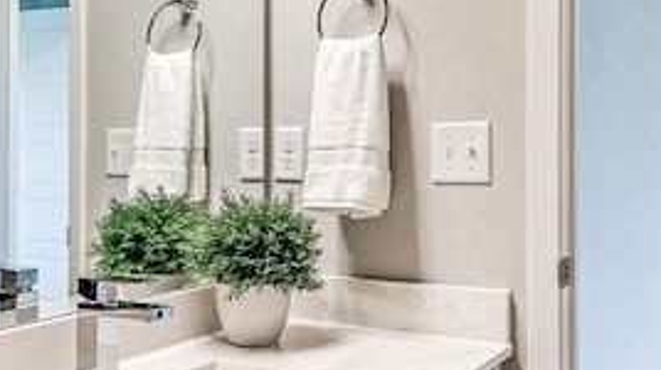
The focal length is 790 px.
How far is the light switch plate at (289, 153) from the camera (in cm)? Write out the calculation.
Opposite edges: (289, 125), (288, 182)
Physical span ≈ 12.5 cm
Span in the image = √((289 - 288)² + (182 - 125)²) = 57 px
Distance = focal length · physical span / span in the image = 790 · 12.5 / 57 = 173.2 cm
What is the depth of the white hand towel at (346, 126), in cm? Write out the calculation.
Opposite edges: (364, 35), (350, 218)
Physical span ≈ 35.2 cm
Span in the image = √((364 - 350)² + (218 - 35)²) = 184 px
Distance = focal length · physical span / span in the image = 790 · 35.2 / 184 = 151.1 cm
